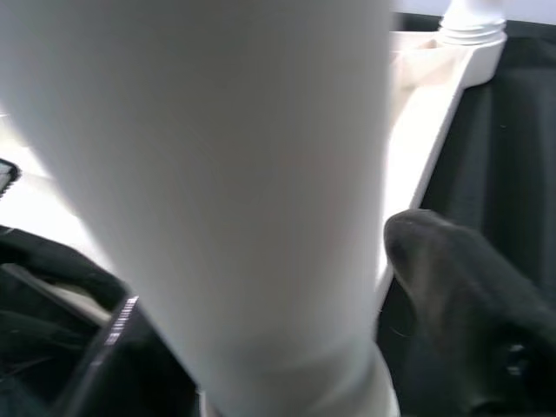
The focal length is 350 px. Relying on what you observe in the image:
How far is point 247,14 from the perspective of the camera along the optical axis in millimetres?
35

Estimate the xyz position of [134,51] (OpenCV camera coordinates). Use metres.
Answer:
(-0.014, -0.015, 0.034)

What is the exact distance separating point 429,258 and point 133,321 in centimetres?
6.1

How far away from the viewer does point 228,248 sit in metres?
0.051

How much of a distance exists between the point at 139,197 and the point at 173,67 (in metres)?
0.018

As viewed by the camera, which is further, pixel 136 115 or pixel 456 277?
pixel 456 277

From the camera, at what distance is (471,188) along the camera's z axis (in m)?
0.295

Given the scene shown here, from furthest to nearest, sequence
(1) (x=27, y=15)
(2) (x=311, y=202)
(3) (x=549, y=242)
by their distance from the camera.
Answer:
(3) (x=549, y=242), (2) (x=311, y=202), (1) (x=27, y=15)

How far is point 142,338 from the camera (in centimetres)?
6.1

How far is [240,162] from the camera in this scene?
0.043 m

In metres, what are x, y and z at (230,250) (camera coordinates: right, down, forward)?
(-0.007, 0.007, 0.051)

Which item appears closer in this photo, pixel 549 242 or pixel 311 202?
pixel 311 202

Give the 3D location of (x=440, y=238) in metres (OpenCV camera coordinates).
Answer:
(0.034, 0.007, 0.074)

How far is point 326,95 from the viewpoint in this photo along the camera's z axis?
43 millimetres

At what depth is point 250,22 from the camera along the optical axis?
0.117ft

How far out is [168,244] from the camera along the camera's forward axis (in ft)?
0.168

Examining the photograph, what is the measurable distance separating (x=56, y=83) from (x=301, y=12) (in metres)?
0.026

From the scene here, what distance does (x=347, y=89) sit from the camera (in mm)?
43

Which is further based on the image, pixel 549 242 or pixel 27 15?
pixel 549 242

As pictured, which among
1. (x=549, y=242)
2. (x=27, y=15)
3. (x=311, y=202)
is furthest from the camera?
(x=549, y=242)

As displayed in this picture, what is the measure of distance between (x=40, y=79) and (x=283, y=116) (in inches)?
1.01
